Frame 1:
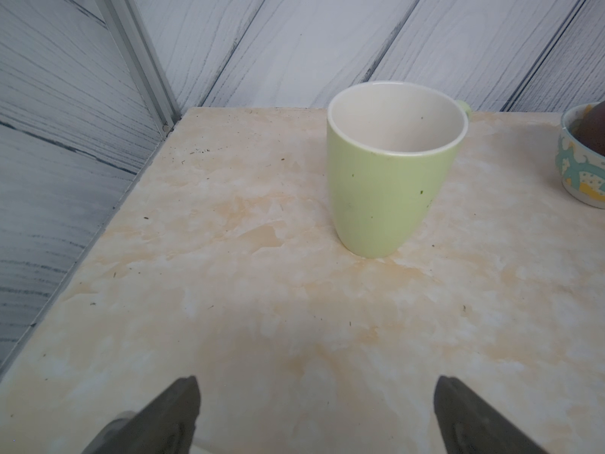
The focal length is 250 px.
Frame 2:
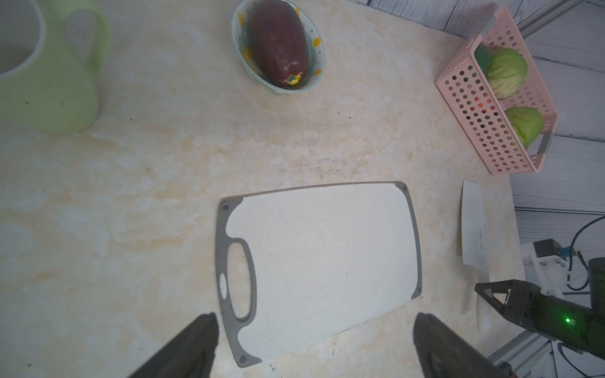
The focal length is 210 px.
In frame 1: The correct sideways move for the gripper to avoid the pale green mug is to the left.
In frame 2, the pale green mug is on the left.
